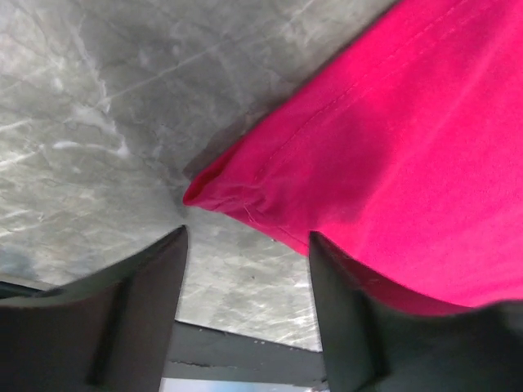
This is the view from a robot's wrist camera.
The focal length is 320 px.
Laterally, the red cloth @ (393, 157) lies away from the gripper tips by 62 millimeters to the right.
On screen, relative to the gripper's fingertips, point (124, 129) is higher.
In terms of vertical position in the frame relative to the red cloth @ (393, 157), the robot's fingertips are further down.
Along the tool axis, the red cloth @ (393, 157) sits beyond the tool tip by 20 millimeters.
